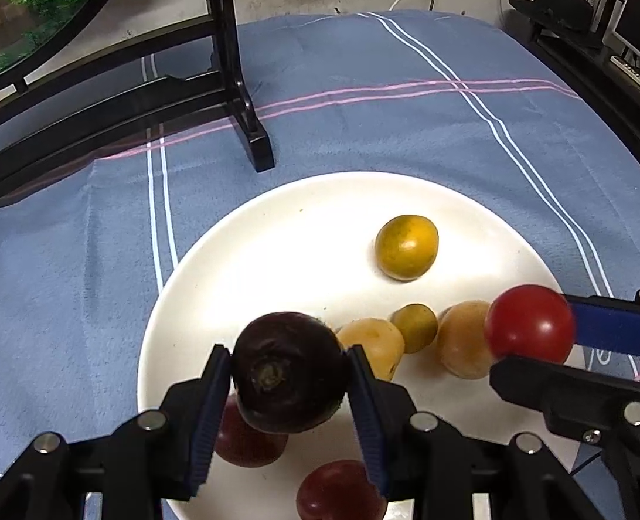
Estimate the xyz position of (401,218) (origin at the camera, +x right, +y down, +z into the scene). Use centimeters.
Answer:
(4.8, -2.4, 20.8)

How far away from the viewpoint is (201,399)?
0.084 m

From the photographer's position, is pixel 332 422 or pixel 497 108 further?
pixel 497 108

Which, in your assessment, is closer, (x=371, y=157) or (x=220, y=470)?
(x=220, y=470)

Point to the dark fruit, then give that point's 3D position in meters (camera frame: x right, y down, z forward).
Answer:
(289,379), at (-0.009, 0.037, 0.107)

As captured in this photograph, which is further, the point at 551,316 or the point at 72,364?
the point at 72,364

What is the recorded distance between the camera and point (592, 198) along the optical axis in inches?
10.33

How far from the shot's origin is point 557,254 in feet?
0.770

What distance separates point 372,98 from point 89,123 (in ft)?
0.840

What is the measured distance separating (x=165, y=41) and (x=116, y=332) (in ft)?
0.706

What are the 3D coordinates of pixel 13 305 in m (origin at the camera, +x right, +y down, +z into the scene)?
(-0.235, 0.036, 0.202)

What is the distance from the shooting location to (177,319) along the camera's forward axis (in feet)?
0.601

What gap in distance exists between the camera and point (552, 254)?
0.235m

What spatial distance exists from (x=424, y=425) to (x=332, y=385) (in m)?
0.039

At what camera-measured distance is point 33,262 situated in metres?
0.221

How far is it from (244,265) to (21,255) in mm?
202

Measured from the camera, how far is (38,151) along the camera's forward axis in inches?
9.26

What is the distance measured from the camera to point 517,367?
89 millimetres
